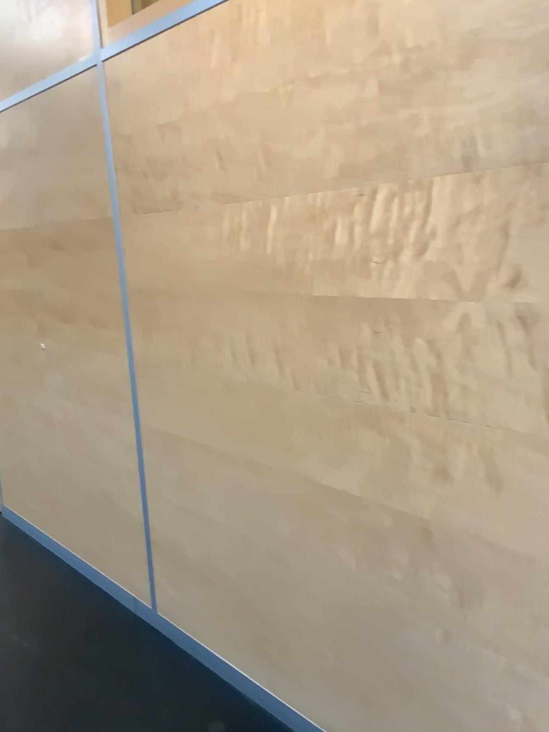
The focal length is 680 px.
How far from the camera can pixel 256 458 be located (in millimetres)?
1959

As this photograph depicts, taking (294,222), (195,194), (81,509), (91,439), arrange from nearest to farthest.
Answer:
(294,222) → (195,194) → (91,439) → (81,509)

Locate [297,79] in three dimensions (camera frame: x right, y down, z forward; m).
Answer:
(0.05, -0.67, 1.59)

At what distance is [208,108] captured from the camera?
1.86 metres

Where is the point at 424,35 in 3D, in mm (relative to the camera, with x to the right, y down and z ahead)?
(290, -638, 1311)

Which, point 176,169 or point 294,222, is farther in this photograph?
point 176,169

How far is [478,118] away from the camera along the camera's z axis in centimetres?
125

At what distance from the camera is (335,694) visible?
1.86 m

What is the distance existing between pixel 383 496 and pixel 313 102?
0.93 meters

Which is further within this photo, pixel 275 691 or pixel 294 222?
pixel 275 691

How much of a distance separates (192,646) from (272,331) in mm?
1286

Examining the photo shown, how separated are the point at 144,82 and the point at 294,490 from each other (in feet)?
4.30

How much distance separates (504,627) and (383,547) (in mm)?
331

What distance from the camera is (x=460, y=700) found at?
152cm

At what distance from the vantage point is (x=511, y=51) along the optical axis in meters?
1.19

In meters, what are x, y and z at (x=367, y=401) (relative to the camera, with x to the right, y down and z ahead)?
(0.22, 0.08, 1.59)

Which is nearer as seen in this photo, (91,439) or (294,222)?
(294,222)

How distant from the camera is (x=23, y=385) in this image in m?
3.35

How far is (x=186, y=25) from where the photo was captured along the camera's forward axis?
6.19 ft

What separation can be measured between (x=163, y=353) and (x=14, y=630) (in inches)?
52.1

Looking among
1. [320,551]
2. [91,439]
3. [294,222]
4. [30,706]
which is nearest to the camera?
[294,222]

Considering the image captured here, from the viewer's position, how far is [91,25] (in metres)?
2.28

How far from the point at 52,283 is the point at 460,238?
2.01 m
